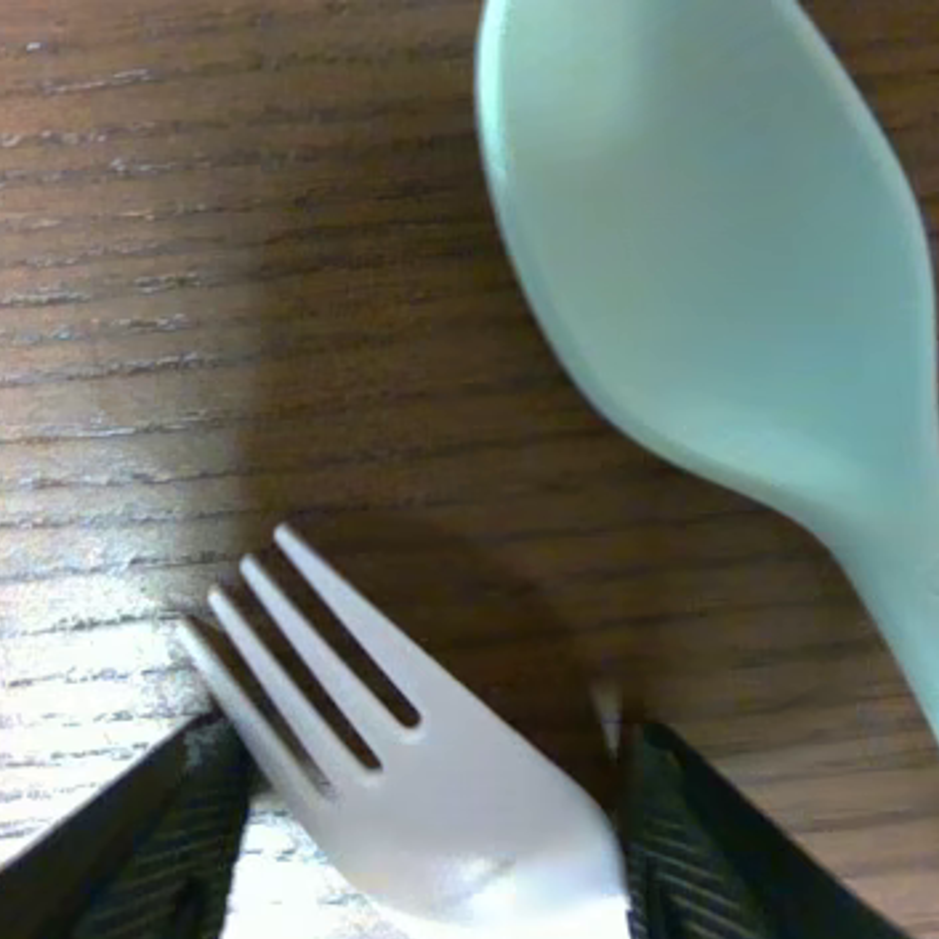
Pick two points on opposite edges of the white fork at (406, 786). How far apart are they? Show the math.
Real size ≈ 2.2 cm
Edges: (337, 865), (482, 702)
Apparent size = √((482 − 337)² + (865 − 702)²) = 218 px
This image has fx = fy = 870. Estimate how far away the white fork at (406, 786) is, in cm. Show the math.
Distance from the camera = focal length × real size ÷ apparent size = 870 × 2.2 ÷ 218 = 8.8 cm
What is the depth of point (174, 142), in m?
0.081
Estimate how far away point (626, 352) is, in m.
0.077
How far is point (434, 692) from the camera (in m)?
0.088
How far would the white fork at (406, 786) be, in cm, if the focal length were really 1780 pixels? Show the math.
Distance from the camera = focal length × real size ÷ apparent size = 1780 × 2.2 ÷ 218 = 18.0 cm
